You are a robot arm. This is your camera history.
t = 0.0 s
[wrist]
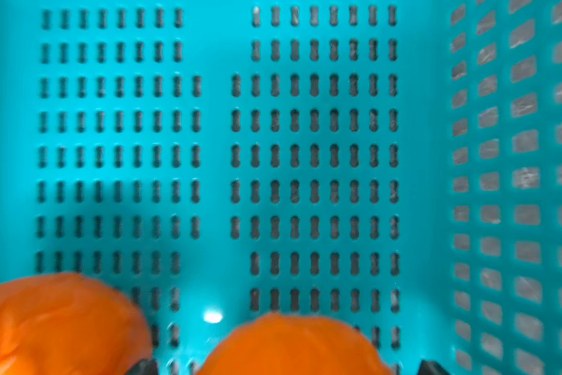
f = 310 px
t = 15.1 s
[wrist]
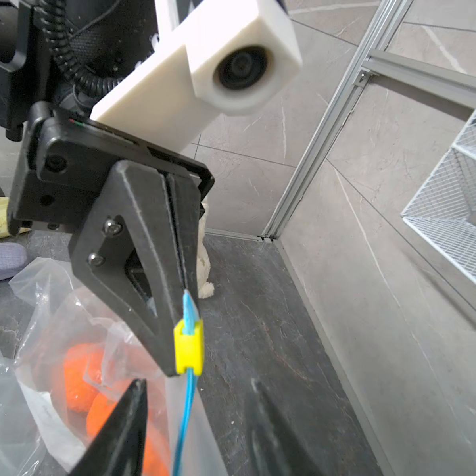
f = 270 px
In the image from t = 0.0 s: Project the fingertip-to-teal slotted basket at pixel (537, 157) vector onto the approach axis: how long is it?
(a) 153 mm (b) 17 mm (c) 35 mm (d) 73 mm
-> (c)
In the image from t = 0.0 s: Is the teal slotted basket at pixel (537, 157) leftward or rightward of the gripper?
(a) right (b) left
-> (a)
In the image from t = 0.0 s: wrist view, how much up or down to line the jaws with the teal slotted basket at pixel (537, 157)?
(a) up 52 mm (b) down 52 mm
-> (a)
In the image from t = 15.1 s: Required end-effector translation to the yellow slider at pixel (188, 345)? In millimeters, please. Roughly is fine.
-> left 5 mm, up 20 mm, forward 1 mm
